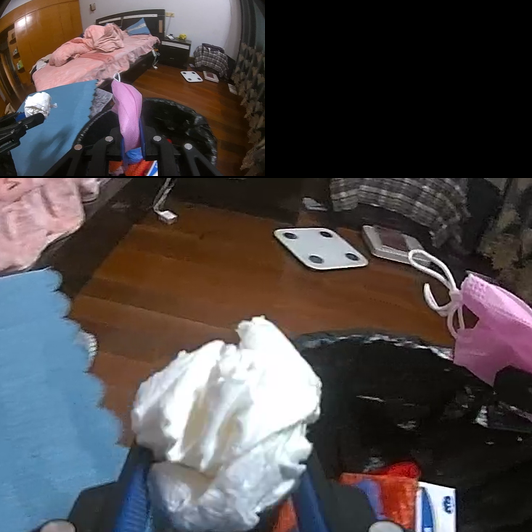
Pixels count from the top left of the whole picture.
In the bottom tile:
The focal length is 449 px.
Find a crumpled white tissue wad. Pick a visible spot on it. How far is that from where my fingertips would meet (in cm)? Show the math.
Where the fingertips would meet: pixel (222, 461), depth ≈ 13.1 cm
Crumpled white tissue wad: pixel (229, 426), depth ≈ 9.3 cm
Ahead = object depth − fingertip depth = 9.3 − 13.1 = -3.8 cm
Right of the fingertips ≈ 0.2 cm
Down from the fingertips ≈ -1.7 cm
Distance = √(ahead² + right² + down²) = √((-3.8)² + 0.2² + (-1.7)²) = 4.2 cm
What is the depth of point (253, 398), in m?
0.094
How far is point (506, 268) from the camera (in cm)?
164.7
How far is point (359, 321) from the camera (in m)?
1.389
